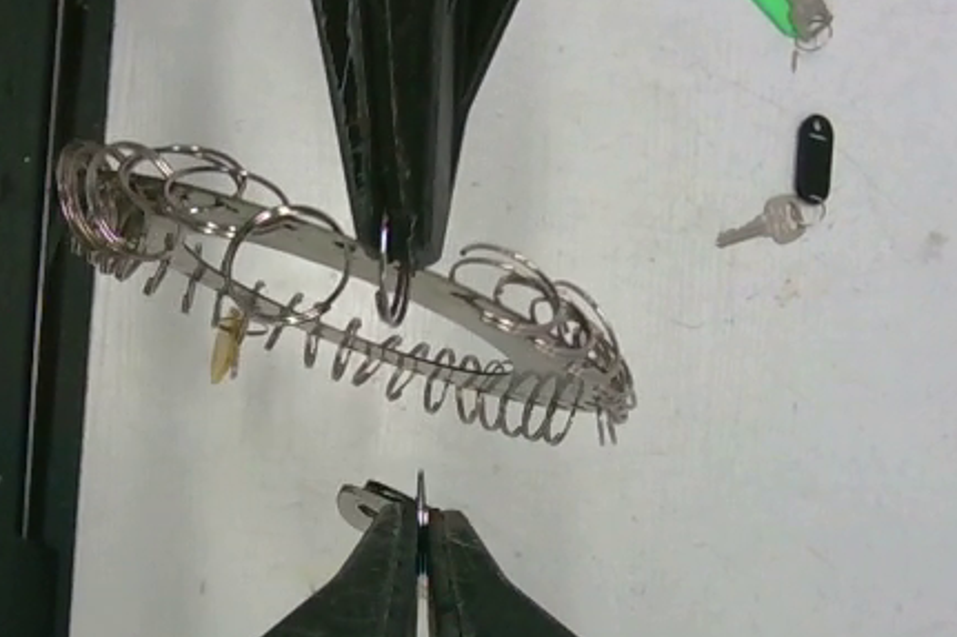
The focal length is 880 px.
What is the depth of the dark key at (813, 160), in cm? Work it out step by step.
True size ≈ 4.7 cm
Opposite edges: (810, 203), (818, 117)
Apparent size = √((818 − 810)² + (203 − 117)²) = 86 px
Distance = focal length × true size / apparent size = 880 × 4.7 / 86 = 48.1 cm
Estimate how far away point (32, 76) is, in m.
0.385
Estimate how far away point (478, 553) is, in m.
0.119
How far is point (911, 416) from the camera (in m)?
0.483
